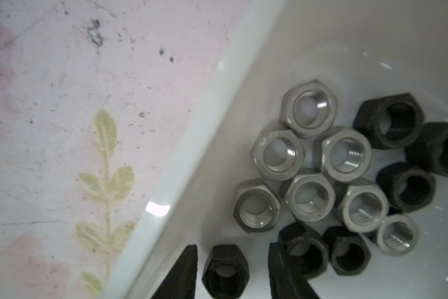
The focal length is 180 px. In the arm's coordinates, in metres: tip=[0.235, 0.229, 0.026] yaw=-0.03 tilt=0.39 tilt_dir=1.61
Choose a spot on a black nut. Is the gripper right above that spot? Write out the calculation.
Black nut: pixel (226, 271)
Spot straight below the gripper: (232, 252)
Error right in the image ~ -0.004 m
Error up in the image ~ -0.015 m
Image right, in the arm's axes = (cos(yaw), sin(yaw)) = (cos(-0.03), sin(-0.03)) = (1.000, -0.030)
Image up, in the arm's axes = (-sin(yaw), cos(yaw)) = (0.030, 1.000)
Move = error right * image right + error up * image up = -0.004 * (1.000, -0.030) + (-0.015) * (0.030, 1.000) = (-0.004, -0.015) m
New position = tip + move = (0.235, 0.229) + (-0.004, -0.015) = (0.231, 0.214) m
Length of the move = sqrt((-0.004)**2 + (-0.015)**2) = 0.016 m
Lined up (within 0.02 m)? 0.016 < 0.02, so yes
